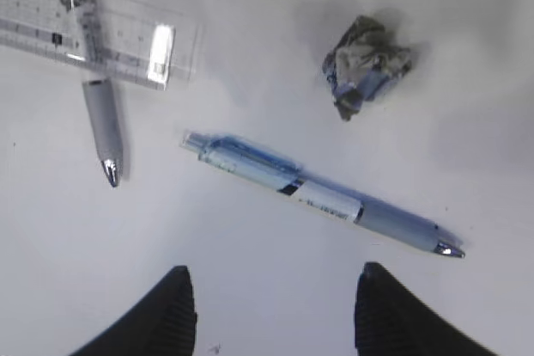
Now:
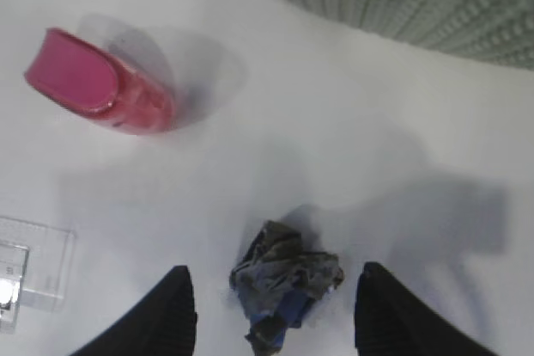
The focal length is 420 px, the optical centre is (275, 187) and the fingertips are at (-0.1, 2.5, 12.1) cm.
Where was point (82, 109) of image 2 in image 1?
out of view
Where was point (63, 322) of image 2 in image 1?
[195, 90]
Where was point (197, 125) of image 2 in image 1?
out of view
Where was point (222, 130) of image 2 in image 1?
out of view
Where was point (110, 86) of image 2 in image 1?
out of view
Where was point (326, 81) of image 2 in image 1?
out of view
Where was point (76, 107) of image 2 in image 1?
out of view
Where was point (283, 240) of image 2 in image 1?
[371, 31]
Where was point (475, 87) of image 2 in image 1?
out of view
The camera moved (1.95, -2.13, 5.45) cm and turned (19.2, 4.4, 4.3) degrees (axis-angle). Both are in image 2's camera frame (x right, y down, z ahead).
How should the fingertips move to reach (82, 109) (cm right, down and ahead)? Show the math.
In image 1: out of view, so can't triangulate
Estimated depth ~ 11.3 cm
Right of the camera = (x - centre x) * depth / focal length = (82 - 275) * 11.3 / 420 = -5.2 cm
Down from the camera = (y - centre y) * depth / focal length = (109 - 187) * 11.3 / 420 = -2.1 cm
Offset = (right, down, depth) - fingertips = (-5.2, -2.1, 11.3) - (-0.1, 2.5, 12.1) = (-5.1, -4.6, -0.8) cm
If I closed now, would that point be between the fingertips? no
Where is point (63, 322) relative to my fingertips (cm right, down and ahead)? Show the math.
In image 1: (195, 90)
Lens distortion: small
Without the rotation = (195, 90) rotated by (-19.2, -4.4, -4.3) degrees = (161, 240)
Parallax in x = 161 - 63 = 98 px
Pixels from centre = 161 - 275 = -114 px
Depth = (focal length * move right - pixels from centre * move ahead) / parallax = (420 * 1.95 - (-114) * 5.45) / 98 = (819 - (-621.3)) / 98 = 1440.3 / 98 = 14.7 cm
Right of the camera = (x - centre x) * depth / focal length = (63 - 275) * 14.7 / 420 = -7.4 cm
Down from the camera = (y - centre y) * depth / focal length = (322 - 187) * 14.7 / 420 = 4.7 cm
Offset = (right, down, depth) - fingertips = (-7.4, 4.7, 14.7) - (-0.1, 2.5, 12.1) = (-7.3, 2.2, 2.6) cm
If I closed now, would that point be between the fingertips? no
